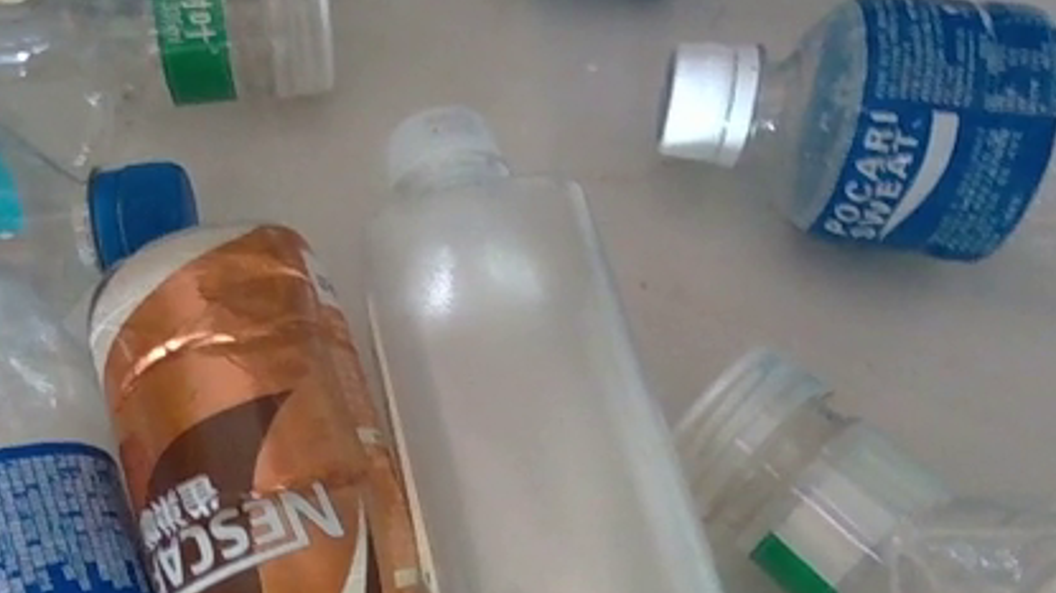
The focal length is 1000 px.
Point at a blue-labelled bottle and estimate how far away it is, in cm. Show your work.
Location: (937, 128)
Endpoints: (935, 255), (960, 2)
Size in the image = sqrt((960 - 935)^2 + (255 - 2)^2) = 254 px
Actual size ≈ 6.1 cm
Depth = focal length * actual size / size in the image = 1000 * 6.1 / 254 = 24.0 cm
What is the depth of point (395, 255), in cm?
22.9
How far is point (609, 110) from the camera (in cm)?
30.8
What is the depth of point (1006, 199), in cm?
23.9
